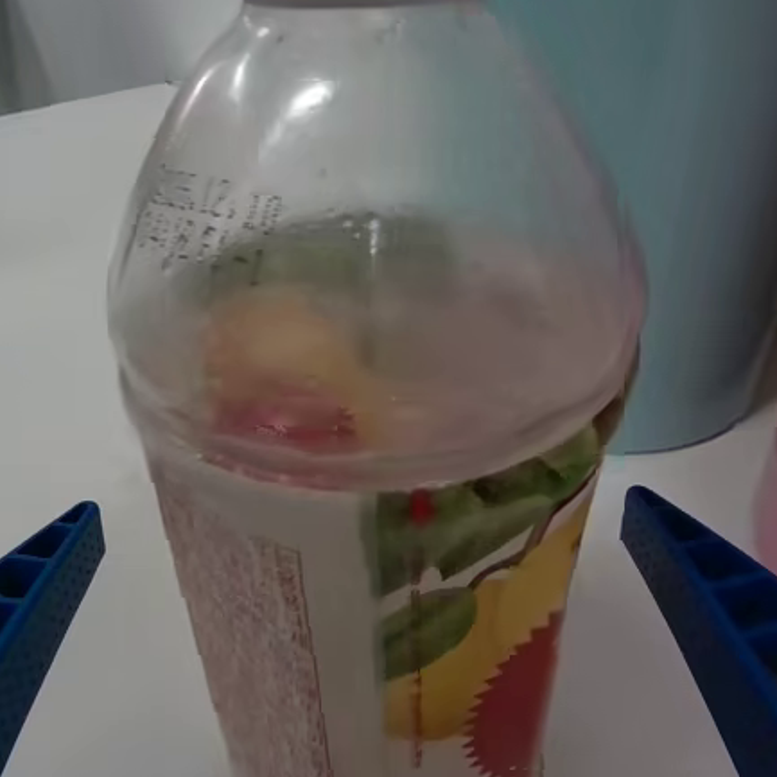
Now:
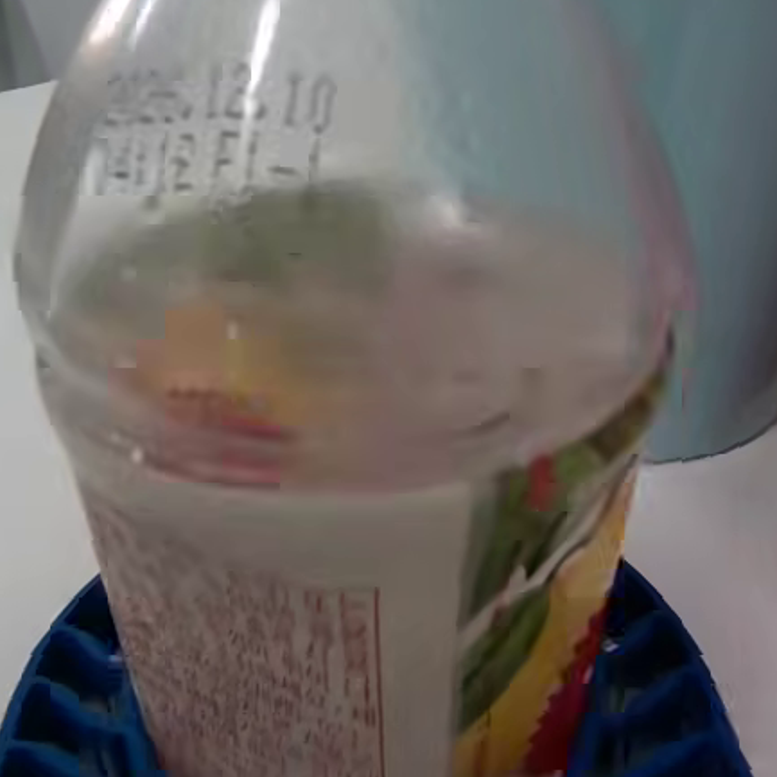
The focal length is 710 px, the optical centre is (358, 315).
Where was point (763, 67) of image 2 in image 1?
[715, 102]
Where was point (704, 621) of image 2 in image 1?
hidden
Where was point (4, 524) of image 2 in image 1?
[41, 512]
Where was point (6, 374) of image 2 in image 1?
[34, 378]
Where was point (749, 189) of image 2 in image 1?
[707, 207]
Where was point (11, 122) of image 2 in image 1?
[25, 144]
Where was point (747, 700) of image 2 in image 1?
hidden
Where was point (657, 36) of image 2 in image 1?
[623, 76]
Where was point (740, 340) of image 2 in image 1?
[705, 341]
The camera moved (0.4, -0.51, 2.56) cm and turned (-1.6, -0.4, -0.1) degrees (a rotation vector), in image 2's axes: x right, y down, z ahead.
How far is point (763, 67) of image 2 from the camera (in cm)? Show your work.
Match in image 1: (715, 102)
Lens distortion: small
With the camera's turn undone = (715, 102) rotated by (1.6, 0.4, 0.1) degrees = (725, 80)
Parallax in x = 725 − 763 = -38 px
Pixels from centre = 725 − 358 = 367 px
Depth = (focal length × move right − pixels from centre × move ahead) ÷ parallax = (710 × 0.4 − 367 × 2.56) ÷ (-38) = (284 − 939.52) ÷ (-38) = -655.52 ÷ (-38) = 17.3 cm
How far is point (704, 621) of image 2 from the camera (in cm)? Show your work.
Match in image 1: hidden, so can't triangulate
Estimated depth ≈ 19.2 cm
